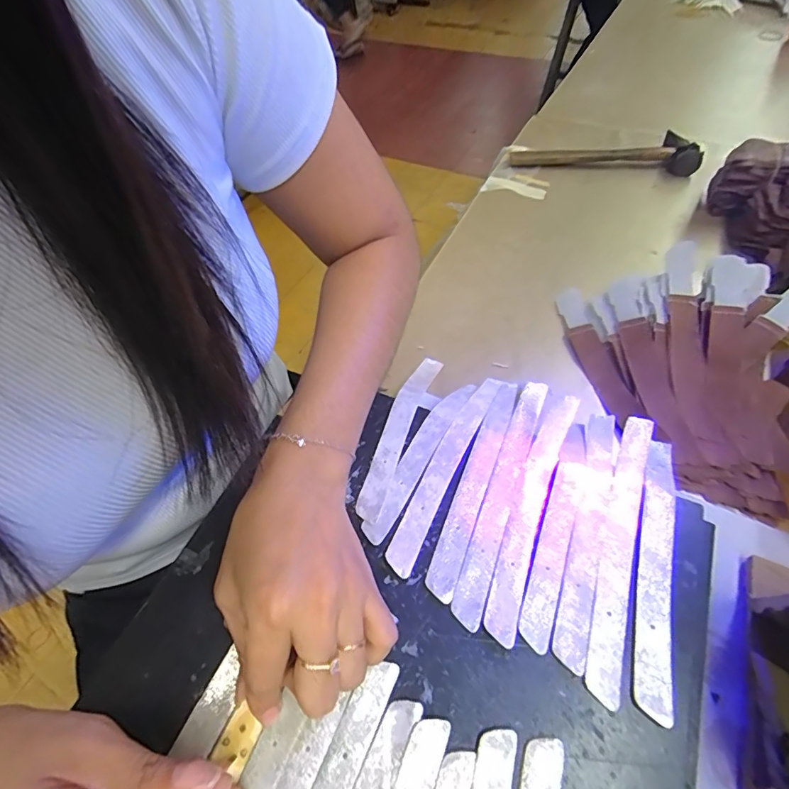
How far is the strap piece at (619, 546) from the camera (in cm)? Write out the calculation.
Edge pixels: (635, 417), (600, 702)
Real size across the view ~ 18.5 cm
Apparent size = sqrt((635 - 600)**2 + (702 - 417)**2) = 287 px
Focal length ~ 440 px
Depth = focal length * real size / apparent size = 440 * 18.5 / 287 = 28.4 cm
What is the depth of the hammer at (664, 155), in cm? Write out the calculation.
Edge pixels: (511, 147), (704, 158)
Real size across the view ~ 27.3 cm
Apparent size = sqrt((704 - 511)**2 + (158 - 147)**2) = 193 px
Depth = focal length * real size / apparent size = 440 * 27.3 / 193 = 62.2 cm
